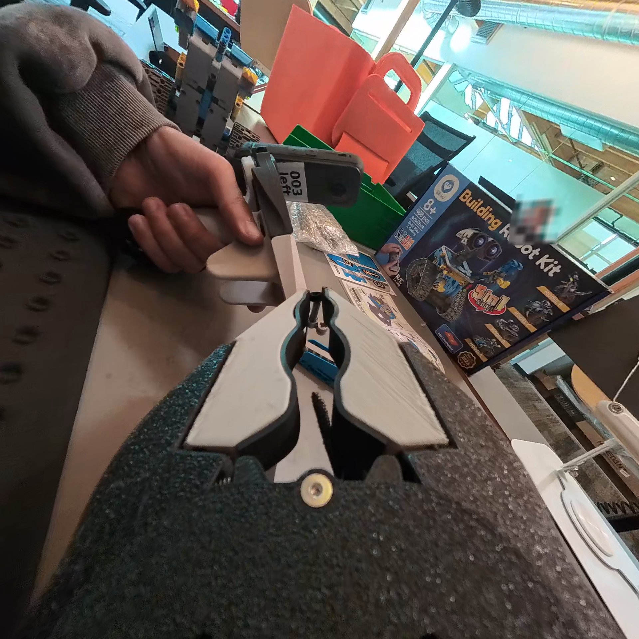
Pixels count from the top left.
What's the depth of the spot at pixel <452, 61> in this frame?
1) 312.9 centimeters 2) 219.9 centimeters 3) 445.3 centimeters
3
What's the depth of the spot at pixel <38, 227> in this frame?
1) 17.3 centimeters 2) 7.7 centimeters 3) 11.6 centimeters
1
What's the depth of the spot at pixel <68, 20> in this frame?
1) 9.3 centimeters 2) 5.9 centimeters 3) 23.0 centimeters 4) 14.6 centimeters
4
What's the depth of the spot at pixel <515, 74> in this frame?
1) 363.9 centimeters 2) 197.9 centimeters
1
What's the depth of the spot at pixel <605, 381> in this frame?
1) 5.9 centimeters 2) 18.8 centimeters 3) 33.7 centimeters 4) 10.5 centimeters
3
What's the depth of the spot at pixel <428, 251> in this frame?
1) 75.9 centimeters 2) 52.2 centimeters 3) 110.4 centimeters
2
